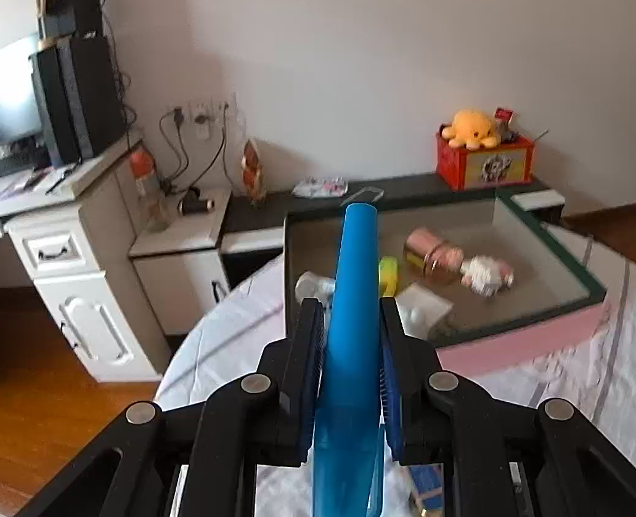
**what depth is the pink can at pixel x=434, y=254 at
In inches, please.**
14.8 inches

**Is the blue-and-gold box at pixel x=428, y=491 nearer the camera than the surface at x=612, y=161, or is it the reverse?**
the blue-and-gold box at pixel x=428, y=491

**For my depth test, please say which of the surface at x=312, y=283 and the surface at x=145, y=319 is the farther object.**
the surface at x=145, y=319

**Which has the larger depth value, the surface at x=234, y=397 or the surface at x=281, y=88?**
the surface at x=281, y=88

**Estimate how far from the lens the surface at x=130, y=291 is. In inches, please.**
42.3 inches

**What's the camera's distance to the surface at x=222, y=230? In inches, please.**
46.4 inches

